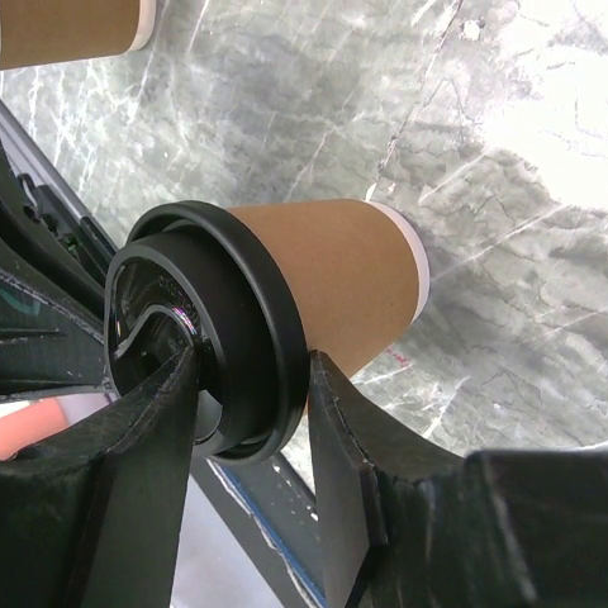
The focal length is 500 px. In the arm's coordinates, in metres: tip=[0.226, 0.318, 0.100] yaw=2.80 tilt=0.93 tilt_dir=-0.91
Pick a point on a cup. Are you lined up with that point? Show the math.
Cup: pixel (3, 34)
Spot straight below the gripper: (407, 292)
Gap right in the image ≈ -0.182 m
Gap up in the image ≈ 0.097 m
Image right, in the arm's axes = (cos(yaw), sin(yaw)) = (cos(2.80), sin(2.80)) = (-0.942, 0.335)
Image up, in the arm's axes = (-sin(yaw), cos(yaw)) = (-0.335, -0.942)
Move = gap right × image right + gap up × image up = -0.182 × (-0.942, 0.335) + 0.097 × (-0.335, -0.942) = (0.139, -0.152) m
Goal = tip + move = (0.226, 0.318) + (0.139, -0.152) = (0.365, 0.166) m
Distance to move = √(0.139² + (-0.152)²) = 0.206 m
Lined up (within 0.02 m)? 0.206 ≥ 0.02, so no
